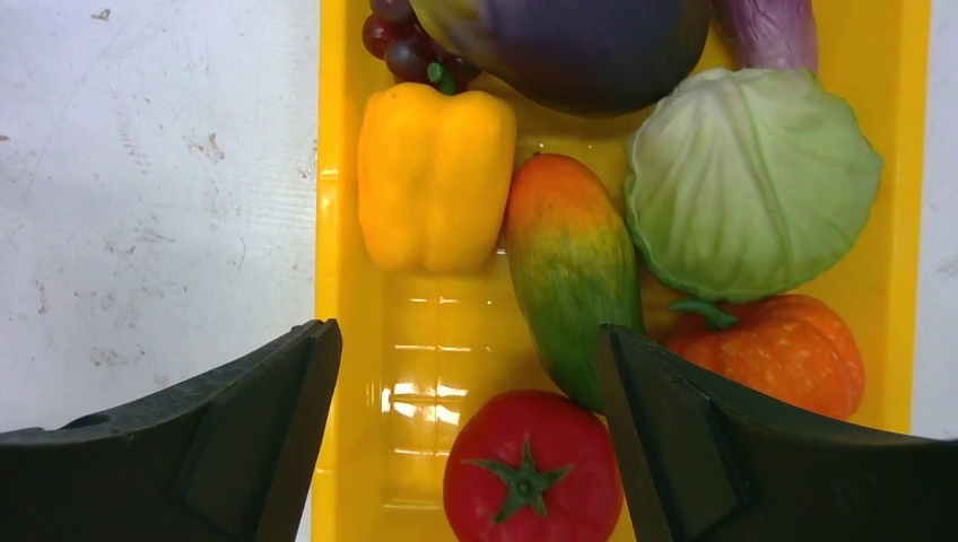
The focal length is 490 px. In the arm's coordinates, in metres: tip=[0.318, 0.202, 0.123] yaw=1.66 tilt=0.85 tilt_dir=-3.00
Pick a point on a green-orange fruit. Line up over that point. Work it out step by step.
Green-orange fruit: pixel (569, 253)
Where the gripper would land: (482, 299)
Gap right in the picture ~ 0.038 m
Gap up in the picture ~ 0.025 m
Picture right, in the arm's axes = (cos(yaw), sin(yaw)) = (cos(1.66), sin(1.66)) = (-0.089, 0.996)
Picture up, in the arm's axes = (-sin(yaw), cos(yaw)) = (-0.996, -0.089)
Move = gap right * picture right + gap up * picture up = 0.038 * (-0.089, 0.996) + 0.025 * (-0.996, -0.089) = (-0.028, 0.036) m
Target = tip + move = (0.318, 0.202) + (-0.028, 0.036) = (0.290, 0.238) m
Length of the move = sqrt((-0.028)**2 + 0.036**2) = 0.046 m
Lined up already (within 0.02 m)? 0.046 >= 0.02, so no
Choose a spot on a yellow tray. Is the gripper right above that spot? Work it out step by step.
Yellow tray: pixel (437, 350)
Where the gripper would land: (482, 299)
Gap right in the picture ~ -0.024 m
Gap up in the picture ~ -0.027 m
Picture right, in the arm's axes = (cos(yaw), sin(yaw)) = (cos(1.66), sin(1.66)) = (-0.089, 0.996)
Picture up, in the arm's axes = (-sin(yaw), cos(yaw)) = (-0.996, -0.089)
Move = gap right * picture right + gap up * picture up = -0.024 * (-0.089, 0.996) + (-0.027) * (-0.996, -0.089) = (0.029, -0.022) m
Target = tip + move = (0.318, 0.202) + (0.029, -0.022) = (0.347, 0.180) m
Length of the move = sqrt(0.029**2 + (-0.022)**2) = 0.036 m
Lined up (within 0.02 m)? 0.036 >= 0.02, so no
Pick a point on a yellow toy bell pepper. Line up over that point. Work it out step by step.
Yellow toy bell pepper: pixel (437, 138)
Where the gripper would land: (482, 299)
Gap right in the picture ~ -0.015 m
Gap up in the picture ~ 0.070 m
Picture right, in the arm's axes = (cos(yaw), sin(yaw)) = (cos(1.66), sin(1.66)) = (-0.089, 0.996)
Picture up, in the arm's axes = (-sin(yaw), cos(yaw)) = (-0.996, -0.089)
Move = gap right * picture right + gap up * picture up = -0.015 * (-0.089, 0.996) + 0.070 * (-0.996, -0.089) = (-0.068, -0.021) m
Target = tip + move = (0.318, 0.202) + (-0.068, -0.021) = (0.250, 0.181) m
Length of the move = sqrt((-0.068)**2 + (-0.021)**2) = 0.071 m
Lined up already (within 0.02 m)? 0.071 >= 0.02, so no
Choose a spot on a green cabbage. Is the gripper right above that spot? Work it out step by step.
Green cabbage: pixel (749, 186)
Where the gripper would land: (482, 299)
Gap right in the picture ~ 0.100 m
Gap up in the picture ~ 0.048 m
Picture right, in the arm's axes = (cos(yaw), sin(yaw)) = (cos(1.66), sin(1.66)) = (-0.089, 0.996)
Picture up, in the arm's axes = (-sin(yaw), cos(yaw)) = (-0.996, -0.089)
Move = gap right * picture right + gap up * picture up = 0.100 * (-0.089, 0.996) + 0.048 * (-0.996, -0.089) = (-0.057, 0.095) m
Target = tip + move = (0.318, 0.202) + (-0.057, 0.095) = (0.261, 0.297) m
Length of the move = sqrt((-0.057)**2 + 0.095**2) = 0.111 m
Lined up (within 0.02 m)? 0.111 >= 0.02, so no
